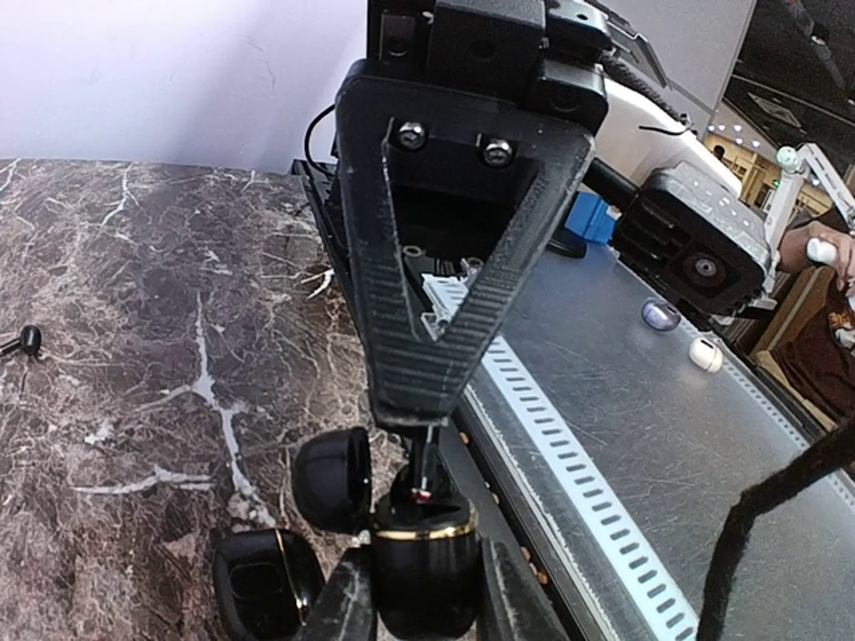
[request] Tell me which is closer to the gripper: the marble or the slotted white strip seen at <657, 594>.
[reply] slotted white strip
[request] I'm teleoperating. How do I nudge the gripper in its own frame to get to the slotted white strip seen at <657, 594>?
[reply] right: 13.5 cm, down: 13.8 cm, forward: 6.2 cm
